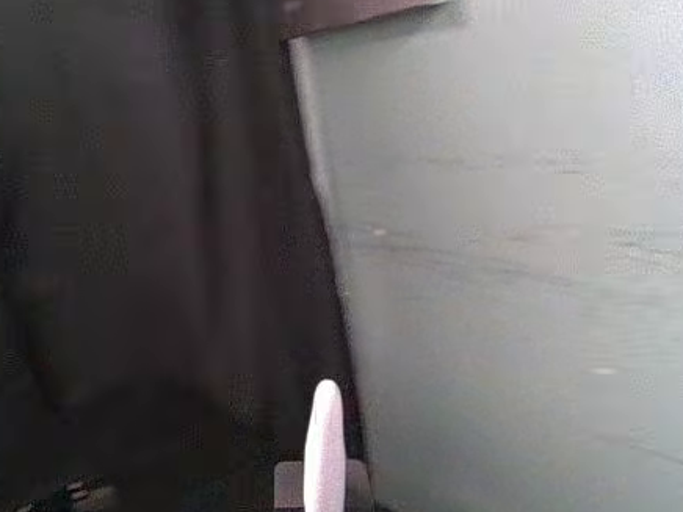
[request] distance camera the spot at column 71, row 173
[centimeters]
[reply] 83
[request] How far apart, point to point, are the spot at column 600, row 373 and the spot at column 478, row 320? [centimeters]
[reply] 16
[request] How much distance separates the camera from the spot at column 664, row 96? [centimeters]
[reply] 62
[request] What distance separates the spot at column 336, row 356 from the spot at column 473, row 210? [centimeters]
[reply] 36
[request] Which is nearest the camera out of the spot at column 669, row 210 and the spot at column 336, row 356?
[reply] spot at column 669, row 210
